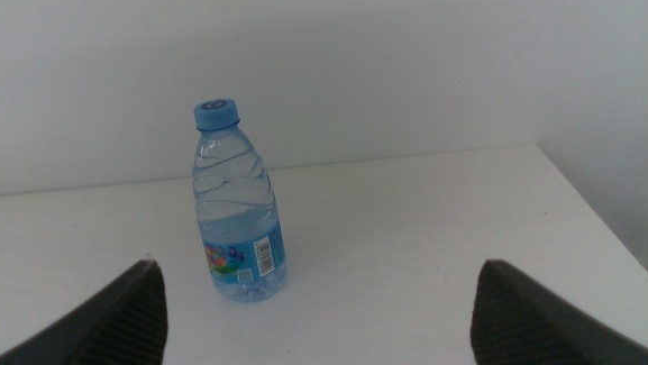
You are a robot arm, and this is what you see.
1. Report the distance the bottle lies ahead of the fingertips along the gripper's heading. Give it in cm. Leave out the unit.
24.7
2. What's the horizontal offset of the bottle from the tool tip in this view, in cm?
5.0 left
